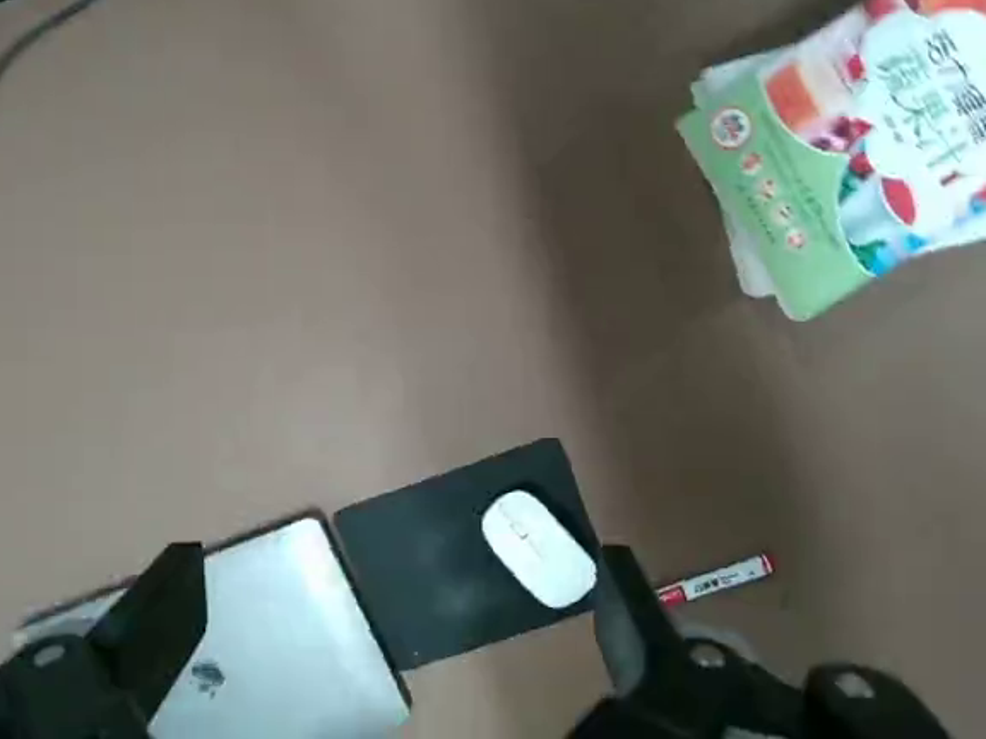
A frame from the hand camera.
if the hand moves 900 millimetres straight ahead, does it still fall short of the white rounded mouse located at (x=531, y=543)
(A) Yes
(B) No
B
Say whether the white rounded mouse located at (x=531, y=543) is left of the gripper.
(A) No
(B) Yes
A
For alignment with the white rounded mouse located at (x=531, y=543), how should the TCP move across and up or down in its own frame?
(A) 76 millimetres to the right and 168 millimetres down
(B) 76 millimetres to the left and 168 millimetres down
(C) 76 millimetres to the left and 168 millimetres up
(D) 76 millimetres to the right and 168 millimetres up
A
